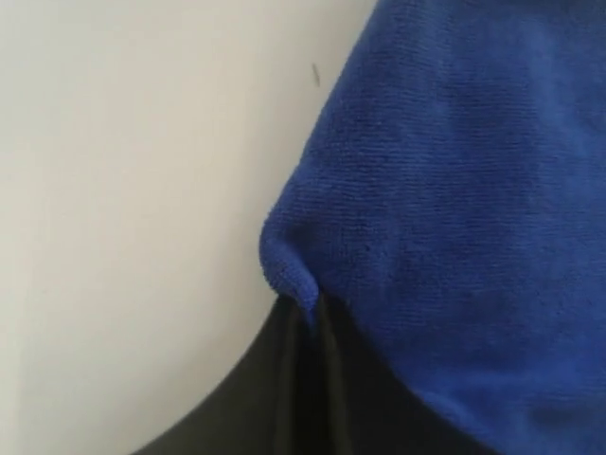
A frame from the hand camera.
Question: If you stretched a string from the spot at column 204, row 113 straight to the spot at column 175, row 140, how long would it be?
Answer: approx 1.2 centimetres

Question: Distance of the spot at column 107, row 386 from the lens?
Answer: 13.9 centimetres, roughly.

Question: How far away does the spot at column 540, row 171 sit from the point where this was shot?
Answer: Close to 13.0 centimetres.

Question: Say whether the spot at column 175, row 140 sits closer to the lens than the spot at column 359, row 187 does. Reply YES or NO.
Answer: NO

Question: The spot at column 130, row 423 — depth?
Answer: Approximately 13.9 centimetres.

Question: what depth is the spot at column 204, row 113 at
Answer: It's 14.5 centimetres away.

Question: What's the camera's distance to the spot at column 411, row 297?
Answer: 12.5 centimetres.

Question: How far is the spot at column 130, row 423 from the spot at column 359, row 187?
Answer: That's roughly 9.7 centimetres.

